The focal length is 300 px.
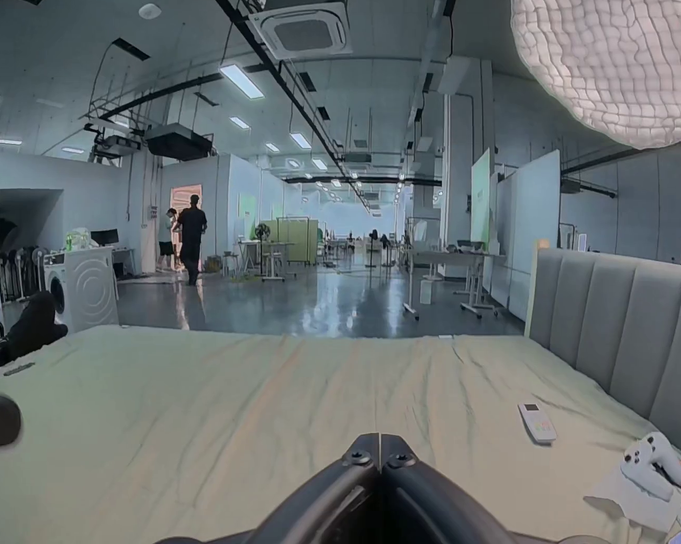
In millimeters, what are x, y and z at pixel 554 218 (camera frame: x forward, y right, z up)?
(2164, 1868, 542)

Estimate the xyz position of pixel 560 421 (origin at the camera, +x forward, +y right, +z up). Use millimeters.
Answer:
(440, 447, -299)

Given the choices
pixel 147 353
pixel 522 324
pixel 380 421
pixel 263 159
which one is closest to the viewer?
pixel 380 421

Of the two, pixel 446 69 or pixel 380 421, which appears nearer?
pixel 380 421

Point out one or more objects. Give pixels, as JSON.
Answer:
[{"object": "white controller", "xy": [653, 464]}]

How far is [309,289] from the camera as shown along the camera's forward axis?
483.9cm

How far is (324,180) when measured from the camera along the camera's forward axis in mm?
7176

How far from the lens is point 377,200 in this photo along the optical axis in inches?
276.87

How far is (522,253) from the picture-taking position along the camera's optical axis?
2.897 metres

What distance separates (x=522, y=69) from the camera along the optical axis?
4.683 m

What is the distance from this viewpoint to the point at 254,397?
0.617 meters

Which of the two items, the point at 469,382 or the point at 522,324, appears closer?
the point at 469,382

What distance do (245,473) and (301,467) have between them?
3.60 inches

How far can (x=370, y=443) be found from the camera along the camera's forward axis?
0.298 ft

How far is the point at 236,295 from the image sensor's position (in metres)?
4.504

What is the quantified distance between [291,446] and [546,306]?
3.001ft

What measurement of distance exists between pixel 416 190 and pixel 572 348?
6.614m

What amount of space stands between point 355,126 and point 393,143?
3.634 ft
